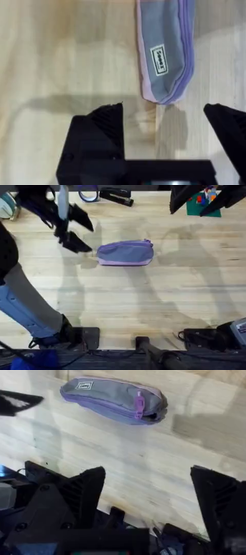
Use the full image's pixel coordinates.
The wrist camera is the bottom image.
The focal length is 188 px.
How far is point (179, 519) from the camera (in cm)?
51.3
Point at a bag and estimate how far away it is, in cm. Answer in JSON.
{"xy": [113, 398], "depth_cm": 35.6}
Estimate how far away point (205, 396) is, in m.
0.379
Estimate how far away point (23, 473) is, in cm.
65.9
